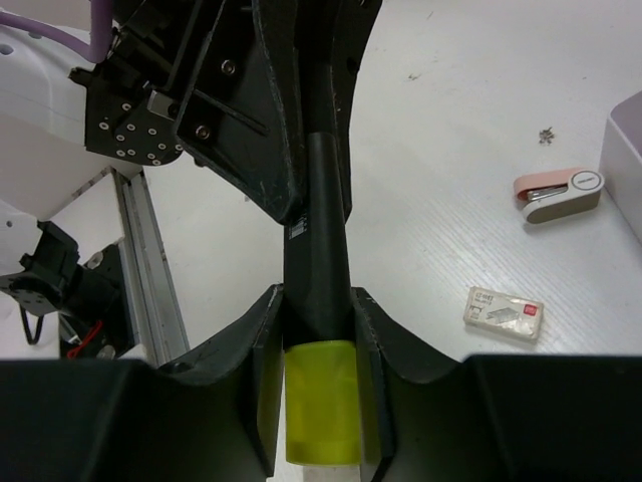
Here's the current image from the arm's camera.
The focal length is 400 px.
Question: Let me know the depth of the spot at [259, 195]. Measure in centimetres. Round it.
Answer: That's 14 cm.

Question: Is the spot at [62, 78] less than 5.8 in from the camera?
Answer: nope

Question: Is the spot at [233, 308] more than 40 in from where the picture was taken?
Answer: nope

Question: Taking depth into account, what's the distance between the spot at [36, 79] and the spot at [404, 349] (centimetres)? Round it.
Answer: Best guess: 27 cm.

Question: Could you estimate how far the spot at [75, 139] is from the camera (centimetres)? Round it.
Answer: The depth is 26 cm.

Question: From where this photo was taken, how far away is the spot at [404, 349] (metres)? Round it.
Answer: 0.08 m, roughly.

